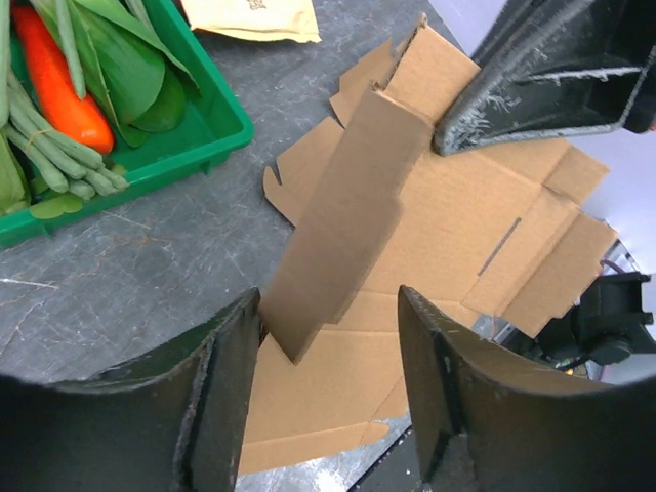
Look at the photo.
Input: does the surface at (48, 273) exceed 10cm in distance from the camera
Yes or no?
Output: Yes.
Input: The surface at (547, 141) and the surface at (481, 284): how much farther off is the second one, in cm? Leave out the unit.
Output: 4.2
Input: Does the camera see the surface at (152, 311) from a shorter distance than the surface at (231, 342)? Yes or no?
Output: No.
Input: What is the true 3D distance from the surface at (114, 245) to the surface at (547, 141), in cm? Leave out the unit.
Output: 34.7
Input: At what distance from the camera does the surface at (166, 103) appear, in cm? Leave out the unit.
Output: 39.0
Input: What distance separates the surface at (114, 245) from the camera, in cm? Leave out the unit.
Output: 35.8
